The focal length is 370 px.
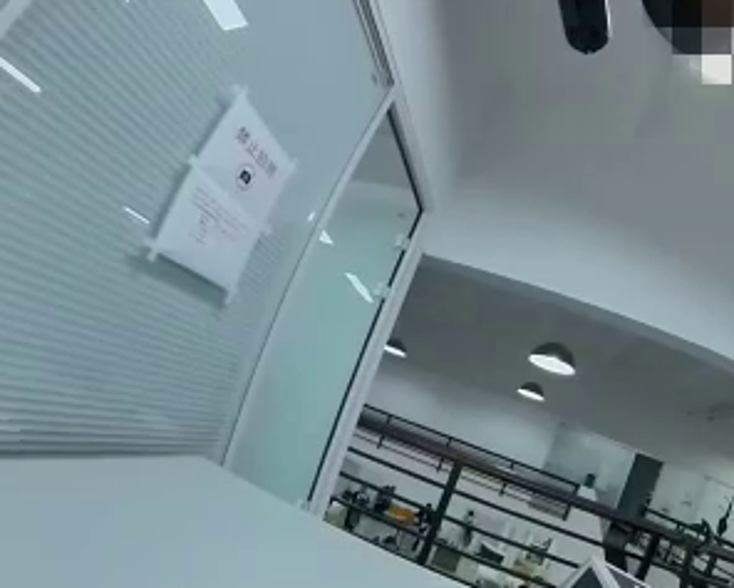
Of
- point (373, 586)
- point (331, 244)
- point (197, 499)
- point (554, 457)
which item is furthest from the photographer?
point (554, 457)

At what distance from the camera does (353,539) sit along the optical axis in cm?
79.9

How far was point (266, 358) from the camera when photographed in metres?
1.347

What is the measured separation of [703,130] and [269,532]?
3380 mm

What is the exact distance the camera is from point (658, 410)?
132.77 inches

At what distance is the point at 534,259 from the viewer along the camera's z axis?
2317mm

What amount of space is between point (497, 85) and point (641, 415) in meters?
3.694

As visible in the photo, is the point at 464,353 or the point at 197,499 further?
the point at 464,353

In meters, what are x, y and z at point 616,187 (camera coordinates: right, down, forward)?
(1.669, -0.852, 2.348)

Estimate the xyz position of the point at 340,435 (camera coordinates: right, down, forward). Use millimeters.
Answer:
(-179, 842, 2171)

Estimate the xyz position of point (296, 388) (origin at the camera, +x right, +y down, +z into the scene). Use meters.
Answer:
(-0.340, 0.428, 1.734)

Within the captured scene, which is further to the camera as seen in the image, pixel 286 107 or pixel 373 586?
pixel 286 107

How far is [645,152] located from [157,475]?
3.329 metres

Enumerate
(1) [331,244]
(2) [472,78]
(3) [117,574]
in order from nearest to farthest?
(3) [117,574], (1) [331,244], (2) [472,78]

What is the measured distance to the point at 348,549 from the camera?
0.729 metres

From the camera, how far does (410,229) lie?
8.181ft

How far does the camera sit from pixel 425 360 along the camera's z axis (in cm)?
442.1

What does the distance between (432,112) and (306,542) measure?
6.983ft

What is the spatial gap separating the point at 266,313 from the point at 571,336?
3.815 metres

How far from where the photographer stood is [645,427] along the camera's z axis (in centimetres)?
334.3

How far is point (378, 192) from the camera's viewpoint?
6.568ft

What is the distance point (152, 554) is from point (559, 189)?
2846 mm

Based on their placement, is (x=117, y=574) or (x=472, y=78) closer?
(x=117, y=574)
